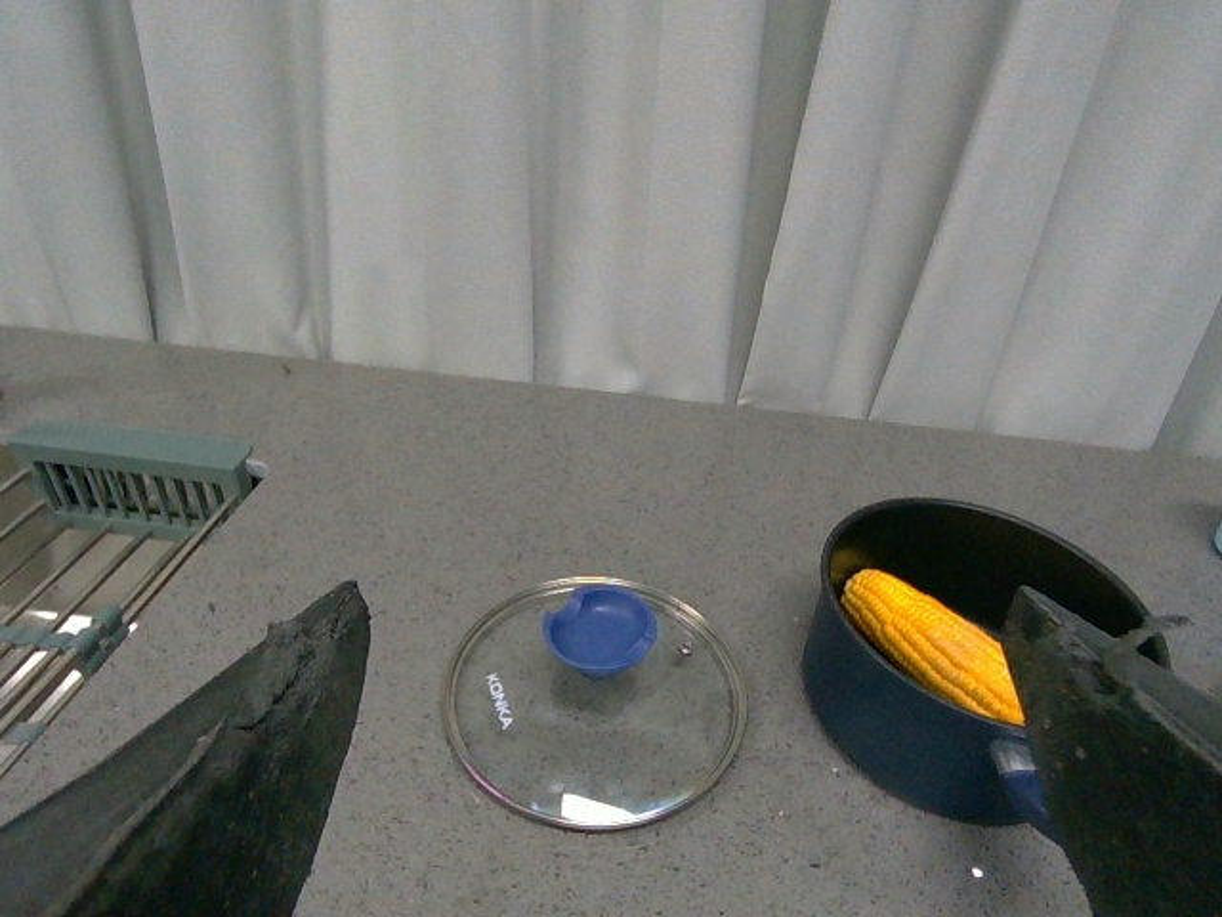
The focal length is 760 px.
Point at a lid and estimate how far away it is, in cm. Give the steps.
Position in the image: (594, 700)
Opposite edges: (449, 668), (741, 741)
Apparent span = √((741 - 449)² + (741 - 668)²) = 301 px
Real span ≈ 16.9 cm
Depth = focal length × real span / apparent span = 760 × 16.9 / 301 = 42.7 cm
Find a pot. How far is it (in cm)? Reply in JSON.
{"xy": [915, 715], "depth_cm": 35.1}
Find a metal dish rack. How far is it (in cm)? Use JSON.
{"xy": [96, 535], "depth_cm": 61.9}
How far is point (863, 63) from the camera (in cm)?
54.9
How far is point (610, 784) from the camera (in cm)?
38.4
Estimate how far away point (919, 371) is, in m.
0.69
